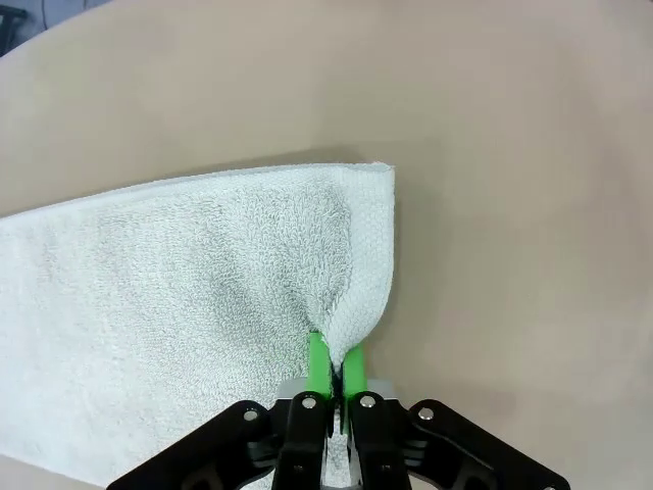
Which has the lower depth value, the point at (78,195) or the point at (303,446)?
The point at (303,446)

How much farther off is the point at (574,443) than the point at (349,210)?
2.8 centimetres

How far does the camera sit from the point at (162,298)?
15.1 centimetres

